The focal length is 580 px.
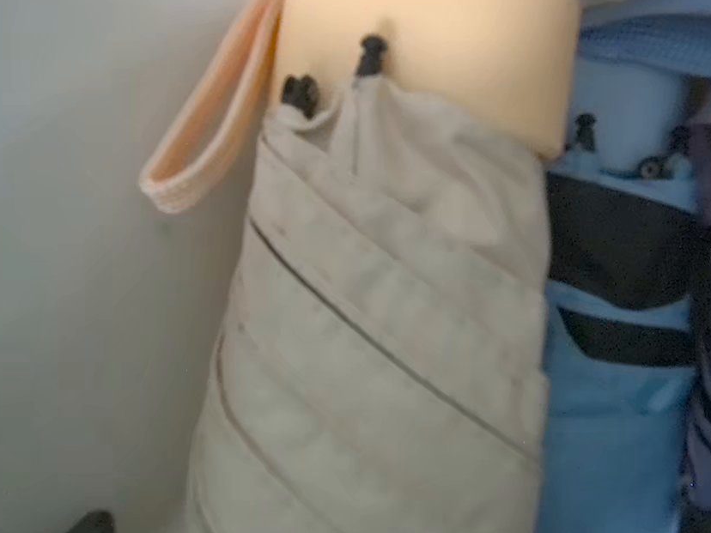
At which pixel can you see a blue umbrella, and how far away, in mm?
(617, 419), 101 mm

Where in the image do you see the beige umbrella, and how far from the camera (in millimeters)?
(365,372), 74 millimeters

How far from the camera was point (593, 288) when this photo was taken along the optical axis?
0.323 ft

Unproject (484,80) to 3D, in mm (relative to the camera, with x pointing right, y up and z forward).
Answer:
(16, 22, 69)

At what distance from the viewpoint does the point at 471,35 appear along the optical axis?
69 millimetres

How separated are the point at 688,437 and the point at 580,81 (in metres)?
0.066

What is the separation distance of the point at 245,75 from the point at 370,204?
3.4 cm

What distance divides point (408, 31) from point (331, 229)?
0.026 m

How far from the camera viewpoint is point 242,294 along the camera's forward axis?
0.292 ft

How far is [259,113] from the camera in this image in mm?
96

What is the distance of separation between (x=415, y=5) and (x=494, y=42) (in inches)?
0.47

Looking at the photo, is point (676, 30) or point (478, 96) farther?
point (676, 30)

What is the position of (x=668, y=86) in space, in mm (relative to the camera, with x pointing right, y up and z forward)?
(57, 30, 98)

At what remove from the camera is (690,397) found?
0.107 m

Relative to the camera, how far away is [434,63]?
0.072m

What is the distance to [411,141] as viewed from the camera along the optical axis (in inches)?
2.84

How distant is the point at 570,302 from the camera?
99 millimetres
